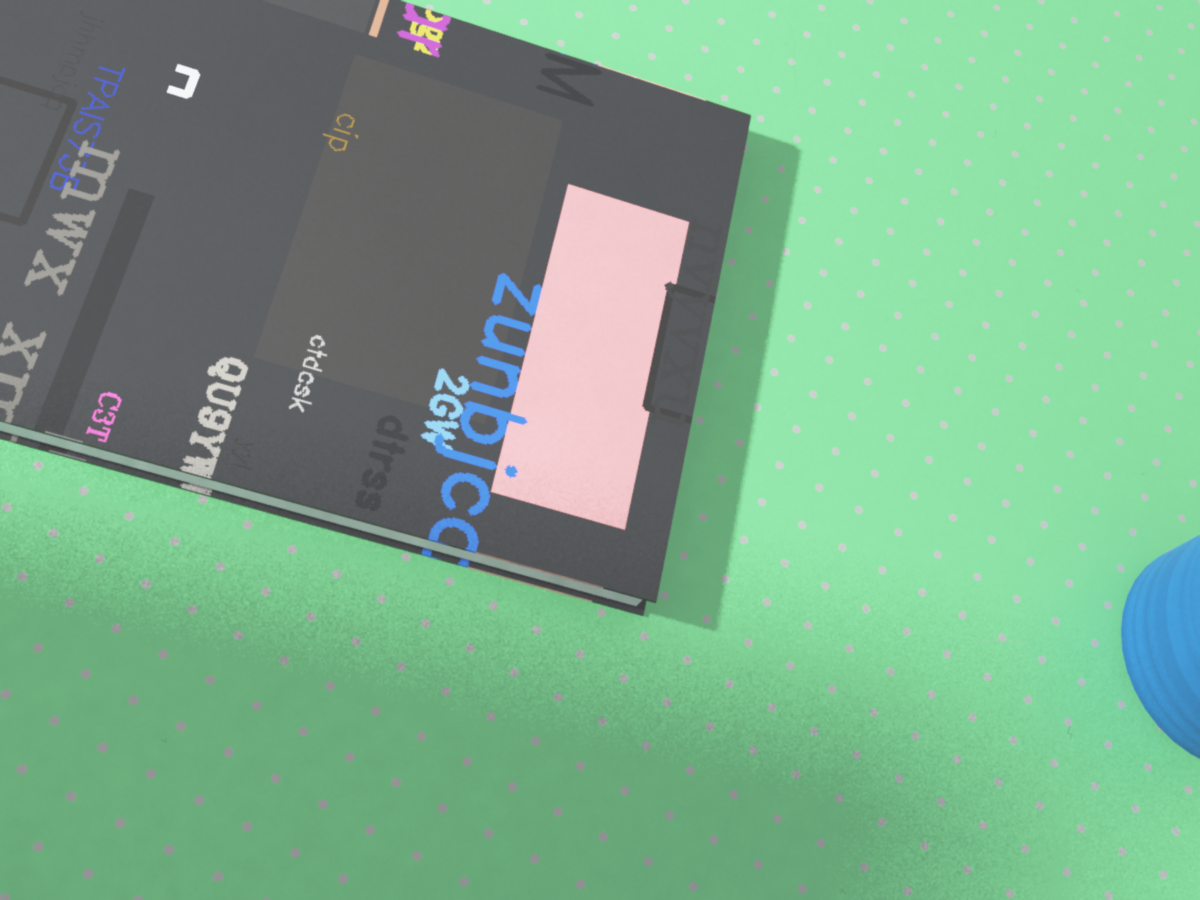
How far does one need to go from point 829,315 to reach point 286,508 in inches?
5.48

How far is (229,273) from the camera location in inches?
12.84

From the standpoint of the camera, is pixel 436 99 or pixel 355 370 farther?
pixel 436 99

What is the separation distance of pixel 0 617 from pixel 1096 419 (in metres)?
0.256

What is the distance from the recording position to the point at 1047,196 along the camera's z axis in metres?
0.402

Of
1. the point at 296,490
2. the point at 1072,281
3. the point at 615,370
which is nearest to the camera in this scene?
the point at 296,490

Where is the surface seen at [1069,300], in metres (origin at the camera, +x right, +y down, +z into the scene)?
(0.120, -0.038, 0.392)

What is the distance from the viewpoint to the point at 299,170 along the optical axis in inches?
13.36

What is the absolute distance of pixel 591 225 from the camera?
35.2 cm

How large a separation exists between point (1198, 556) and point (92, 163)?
254 millimetres

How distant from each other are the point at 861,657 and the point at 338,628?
115mm

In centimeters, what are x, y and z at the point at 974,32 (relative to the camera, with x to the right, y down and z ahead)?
(10.2, -11.3, 41.8)

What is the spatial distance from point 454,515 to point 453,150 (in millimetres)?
88

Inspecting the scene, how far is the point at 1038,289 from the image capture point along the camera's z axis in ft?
1.281

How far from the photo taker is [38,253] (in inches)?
12.50

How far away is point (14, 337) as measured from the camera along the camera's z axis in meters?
0.310

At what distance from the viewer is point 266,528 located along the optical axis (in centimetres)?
31.9

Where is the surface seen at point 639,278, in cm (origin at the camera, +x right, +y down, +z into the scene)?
(0.9, -3.9, 35.0)

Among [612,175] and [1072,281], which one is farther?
[1072,281]

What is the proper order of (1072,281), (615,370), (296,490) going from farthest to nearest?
(1072,281) > (615,370) > (296,490)

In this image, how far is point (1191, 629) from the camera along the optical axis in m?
0.332

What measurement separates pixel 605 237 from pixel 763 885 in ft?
0.481

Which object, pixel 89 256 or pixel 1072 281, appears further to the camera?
pixel 1072 281
